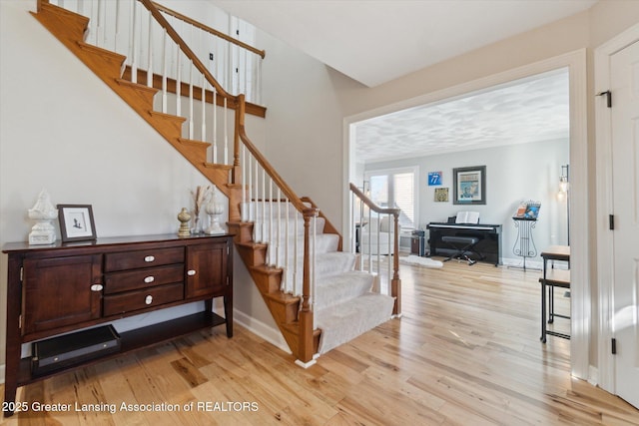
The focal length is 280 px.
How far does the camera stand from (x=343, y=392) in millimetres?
1764

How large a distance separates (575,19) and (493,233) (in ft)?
14.8

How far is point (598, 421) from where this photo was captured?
1.52 metres

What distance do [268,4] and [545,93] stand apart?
3404 mm

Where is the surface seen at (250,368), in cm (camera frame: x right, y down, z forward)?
(-50, 112, 201)

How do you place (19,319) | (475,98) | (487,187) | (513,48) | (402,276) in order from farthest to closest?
1. (487,187)
2. (402,276)
3. (475,98)
4. (513,48)
5. (19,319)

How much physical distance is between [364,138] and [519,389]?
455cm

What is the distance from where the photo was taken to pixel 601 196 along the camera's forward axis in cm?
180

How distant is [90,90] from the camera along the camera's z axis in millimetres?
2199

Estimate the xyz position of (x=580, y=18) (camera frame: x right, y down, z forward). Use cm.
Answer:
(181, -135, 194)

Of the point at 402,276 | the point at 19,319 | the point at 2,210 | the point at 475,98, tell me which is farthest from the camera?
the point at 402,276

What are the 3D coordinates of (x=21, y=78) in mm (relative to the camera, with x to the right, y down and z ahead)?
(-2063, -933, 1939)

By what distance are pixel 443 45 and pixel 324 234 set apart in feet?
7.26

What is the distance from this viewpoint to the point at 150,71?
242cm

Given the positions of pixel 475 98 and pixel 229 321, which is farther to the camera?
pixel 475 98

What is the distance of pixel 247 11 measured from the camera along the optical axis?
195 cm

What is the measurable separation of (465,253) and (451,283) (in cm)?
222

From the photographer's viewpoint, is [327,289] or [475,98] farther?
[475,98]

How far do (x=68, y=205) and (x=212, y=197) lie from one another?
999 millimetres

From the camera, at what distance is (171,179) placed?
259cm

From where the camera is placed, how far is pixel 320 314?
244cm

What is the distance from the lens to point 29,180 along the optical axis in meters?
1.95

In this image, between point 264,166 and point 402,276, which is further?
point 402,276
